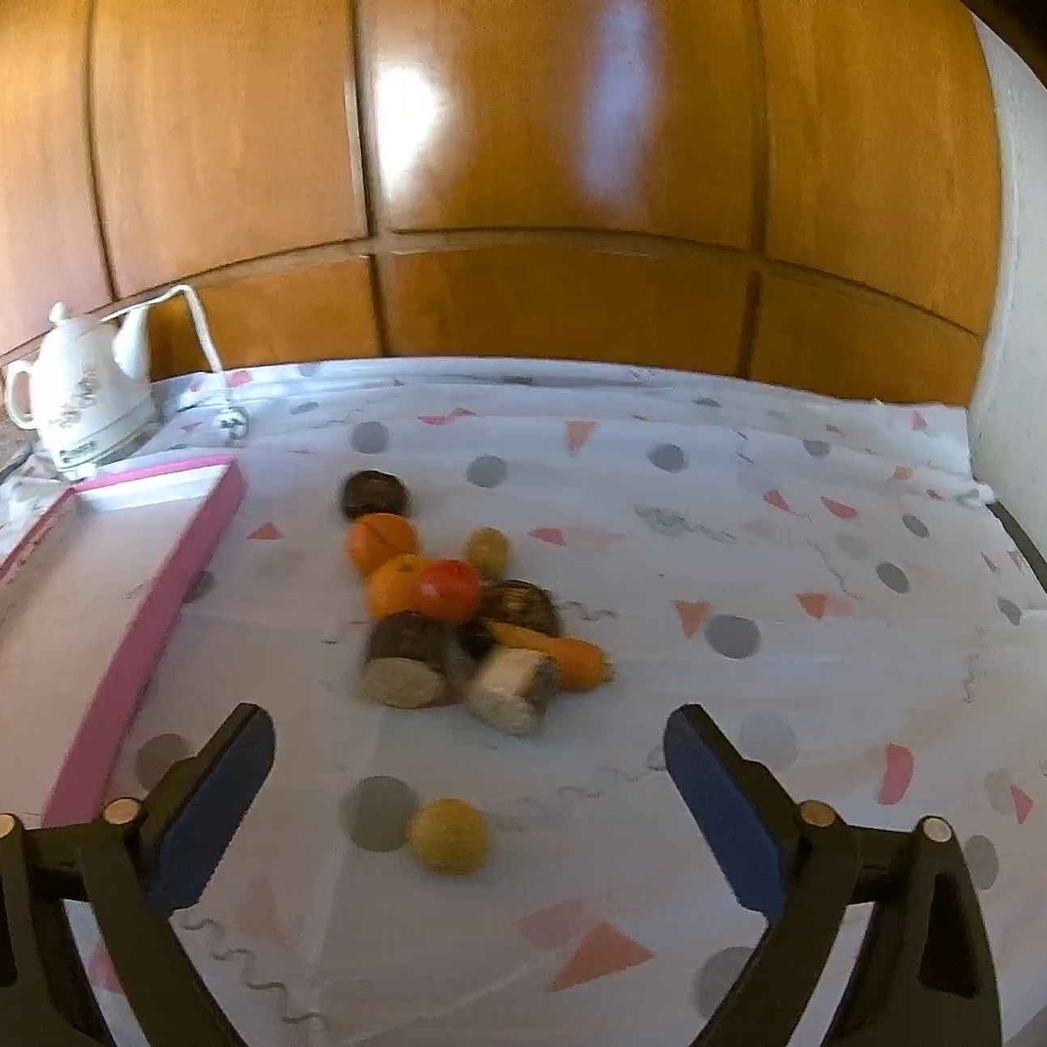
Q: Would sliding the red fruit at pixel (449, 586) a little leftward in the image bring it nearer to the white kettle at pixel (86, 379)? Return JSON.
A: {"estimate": "yes"}
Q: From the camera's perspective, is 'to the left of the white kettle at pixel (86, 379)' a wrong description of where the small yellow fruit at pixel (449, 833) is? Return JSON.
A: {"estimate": "yes"}
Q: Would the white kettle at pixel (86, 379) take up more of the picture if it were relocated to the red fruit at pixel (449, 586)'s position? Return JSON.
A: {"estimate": "yes"}
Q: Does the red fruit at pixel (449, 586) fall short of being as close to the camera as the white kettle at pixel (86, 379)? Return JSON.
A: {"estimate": "no"}
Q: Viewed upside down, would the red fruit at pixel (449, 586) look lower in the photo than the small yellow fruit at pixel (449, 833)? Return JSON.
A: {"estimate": "yes"}
